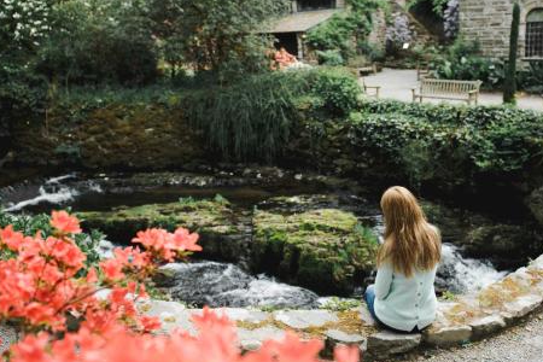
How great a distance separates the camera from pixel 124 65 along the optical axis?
15862 millimetres

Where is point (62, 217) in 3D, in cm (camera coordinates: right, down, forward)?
(-102, 18, 264)

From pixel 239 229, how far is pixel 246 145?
5111 mm

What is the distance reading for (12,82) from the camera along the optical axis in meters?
14.2

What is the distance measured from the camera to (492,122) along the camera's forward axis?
11.1 m

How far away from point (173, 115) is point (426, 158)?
22.7ft

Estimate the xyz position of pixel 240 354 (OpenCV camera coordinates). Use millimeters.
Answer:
(-241, 1374, 4262)

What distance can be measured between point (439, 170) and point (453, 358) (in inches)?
304

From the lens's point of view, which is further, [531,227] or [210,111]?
[210,111]

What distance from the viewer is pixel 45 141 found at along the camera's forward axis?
1470 cm

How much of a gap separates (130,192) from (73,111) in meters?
3.69

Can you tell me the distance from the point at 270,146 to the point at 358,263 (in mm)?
6328

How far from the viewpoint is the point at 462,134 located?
11139 millimetres

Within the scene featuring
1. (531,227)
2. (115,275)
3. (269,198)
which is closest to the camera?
(115,275)

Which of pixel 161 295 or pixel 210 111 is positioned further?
pixel 210 111

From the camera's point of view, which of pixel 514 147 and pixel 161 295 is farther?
pixel 514 147

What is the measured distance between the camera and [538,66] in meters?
17.2

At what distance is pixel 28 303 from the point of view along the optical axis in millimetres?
2055

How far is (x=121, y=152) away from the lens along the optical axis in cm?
1447

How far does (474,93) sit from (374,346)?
10267mm

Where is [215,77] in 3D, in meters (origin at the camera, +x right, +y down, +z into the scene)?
(-1.61, -2.97, 15.07)

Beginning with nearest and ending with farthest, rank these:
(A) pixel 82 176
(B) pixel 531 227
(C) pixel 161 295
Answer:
(C) pixel 161 295 < (B) pixel 531 227 < (A) pixel 82 176

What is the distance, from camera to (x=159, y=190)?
41.8 ft
